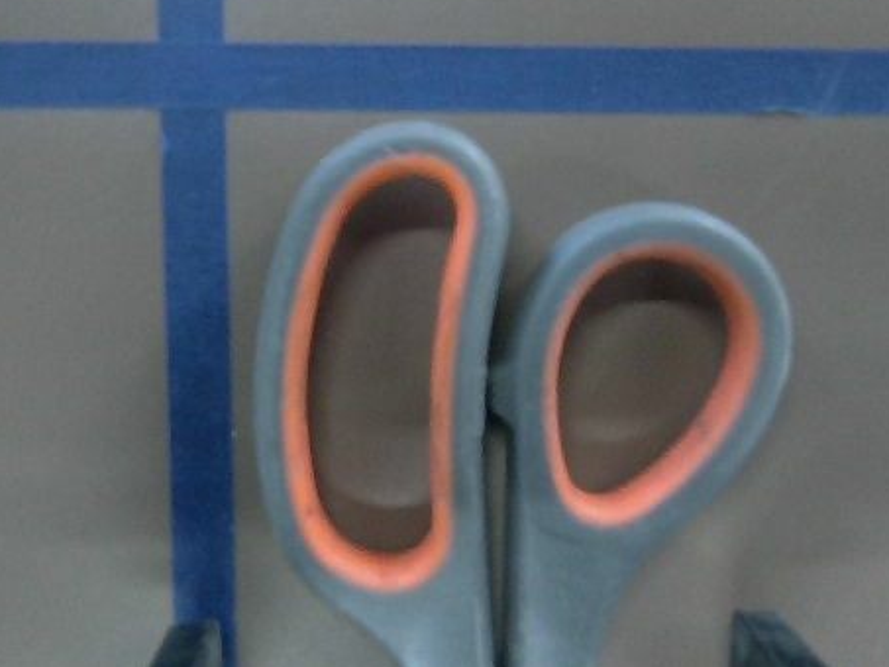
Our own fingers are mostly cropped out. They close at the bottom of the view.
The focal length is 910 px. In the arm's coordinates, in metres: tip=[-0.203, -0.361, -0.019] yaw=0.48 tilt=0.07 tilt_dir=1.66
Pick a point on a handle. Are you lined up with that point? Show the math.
Handle: at (579, 542)
Spot straight below the gripper: (470, 646)
Offset right in the picture: about 0.014 m
Offset up in the picture: about 0.025 m
Picture right, in the arm's axes = (cos(yaw), sin(yaw)) = (cos(0.48), sin(0.48)) = (0.887, 0.462)
Picture up, in the arm's axes = (-sin(yaw), cos(yaw)) = (-0.462, 0.887)
Move = offset right * picture right + offset up * picture up = 0.014 * (0.887, 0.462) + 0.025 * (-0.462, 0.887) = (0.001, 0.029) m
New position = tip + move = (-0.203, -0.361) + (0.001, 0.029) = (-0.202, -0.332) m
Length of the move = sqrt(0.001^2 + 0.029^2) = 0.029 m
Lined up (within 0.02 m)? 0.029 >= 0.02, so no
